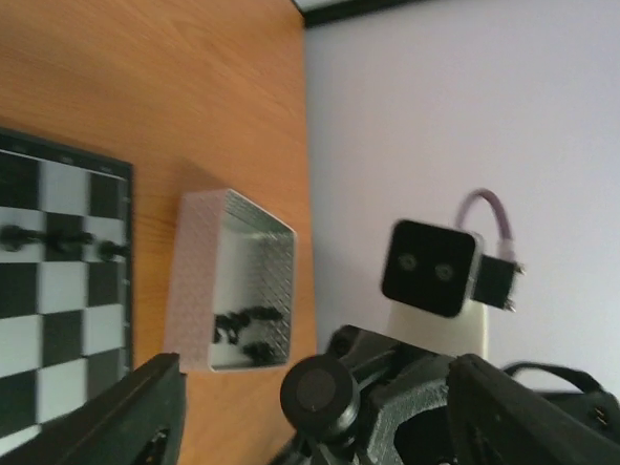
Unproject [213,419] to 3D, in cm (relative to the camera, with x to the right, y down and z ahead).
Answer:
(-10.2, 19.7, 43.2)

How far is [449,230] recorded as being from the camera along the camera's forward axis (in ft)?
0.62

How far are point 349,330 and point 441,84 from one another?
0.64m

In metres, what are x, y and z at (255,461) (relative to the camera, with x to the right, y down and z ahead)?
(-0.067, 0.283, 0.506)

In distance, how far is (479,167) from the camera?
2.276ft

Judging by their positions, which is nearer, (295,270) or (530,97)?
(295,270)

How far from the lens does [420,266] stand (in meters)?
0.20

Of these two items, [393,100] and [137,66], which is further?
[393,100]

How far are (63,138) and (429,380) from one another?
0.29 metres

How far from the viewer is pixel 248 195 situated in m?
0.53

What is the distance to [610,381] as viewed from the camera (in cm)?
61.7

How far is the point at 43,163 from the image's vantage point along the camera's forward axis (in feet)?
0.84

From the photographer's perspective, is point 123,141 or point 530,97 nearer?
point 123,141

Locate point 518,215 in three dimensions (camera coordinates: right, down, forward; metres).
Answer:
(0.344, -0.028, 0.670)

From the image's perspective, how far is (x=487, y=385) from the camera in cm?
7.7

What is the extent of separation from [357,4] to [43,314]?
0.74 m

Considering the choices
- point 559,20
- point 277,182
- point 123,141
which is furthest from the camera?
point 559,20

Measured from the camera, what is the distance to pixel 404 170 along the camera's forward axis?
73.8cm

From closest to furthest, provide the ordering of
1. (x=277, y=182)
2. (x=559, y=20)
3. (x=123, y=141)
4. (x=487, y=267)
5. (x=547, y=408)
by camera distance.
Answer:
(x=547, y=408) < (x=487, y=267) < (x=123, y=141) < (x=277, y=182) < (x=559, y=20)

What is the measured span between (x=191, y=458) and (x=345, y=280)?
1.429 feet

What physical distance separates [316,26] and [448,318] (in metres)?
0.76

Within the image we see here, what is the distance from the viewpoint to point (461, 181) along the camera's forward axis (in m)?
0.70

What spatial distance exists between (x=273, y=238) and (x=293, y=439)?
1.009 feet
